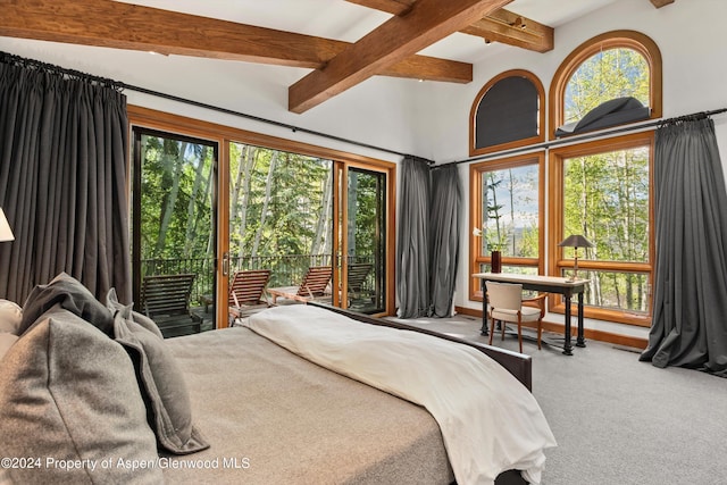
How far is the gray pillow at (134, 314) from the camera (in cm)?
159.8
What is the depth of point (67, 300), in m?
1.10
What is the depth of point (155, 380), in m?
1.04
